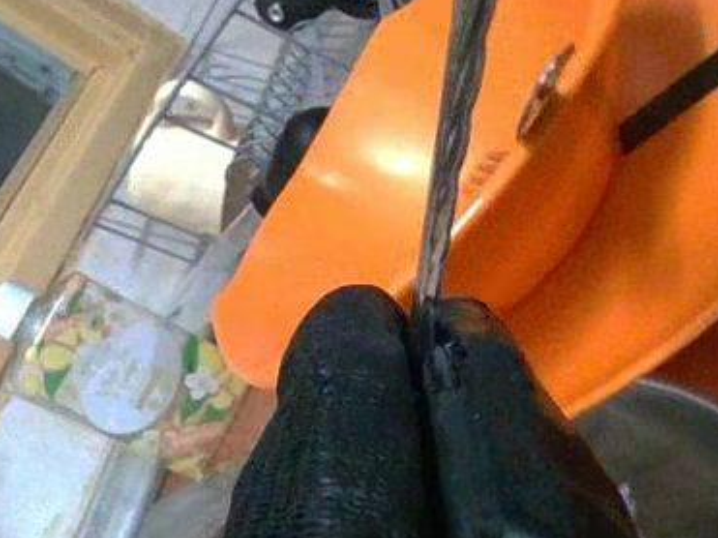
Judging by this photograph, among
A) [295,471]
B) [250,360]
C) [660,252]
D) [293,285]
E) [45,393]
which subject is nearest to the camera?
[295,471]

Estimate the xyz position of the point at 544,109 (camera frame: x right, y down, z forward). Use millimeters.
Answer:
(42, -36, 178)

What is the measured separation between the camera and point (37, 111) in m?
0.711

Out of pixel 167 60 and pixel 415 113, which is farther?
pixel 167 60

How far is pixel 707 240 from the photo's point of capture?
189 mm

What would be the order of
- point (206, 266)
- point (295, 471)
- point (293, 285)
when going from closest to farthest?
point (295, 471) < point (293, 285) < point (206, 266)

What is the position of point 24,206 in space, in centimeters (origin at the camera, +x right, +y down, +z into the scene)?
(-27.1, -5.0, 61.9)

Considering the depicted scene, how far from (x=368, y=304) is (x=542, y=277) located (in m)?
0.158

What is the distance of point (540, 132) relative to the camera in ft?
0.586

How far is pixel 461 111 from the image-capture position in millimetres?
86

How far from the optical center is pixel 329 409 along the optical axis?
6.7 centimetres

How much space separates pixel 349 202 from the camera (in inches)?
13.30

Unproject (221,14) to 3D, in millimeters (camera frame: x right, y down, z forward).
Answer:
(-139, -256, 782)

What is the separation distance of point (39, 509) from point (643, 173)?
1.417 feet

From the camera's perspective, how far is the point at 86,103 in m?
0.705

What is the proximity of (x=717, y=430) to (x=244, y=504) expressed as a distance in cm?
14.7

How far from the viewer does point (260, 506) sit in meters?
0.062

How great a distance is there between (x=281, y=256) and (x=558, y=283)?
131 millimetres

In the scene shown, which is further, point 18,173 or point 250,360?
point 18,173

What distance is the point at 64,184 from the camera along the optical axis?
61.9 centimetres

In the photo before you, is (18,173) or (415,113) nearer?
(415,113)

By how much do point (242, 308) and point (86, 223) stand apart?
1.171ft
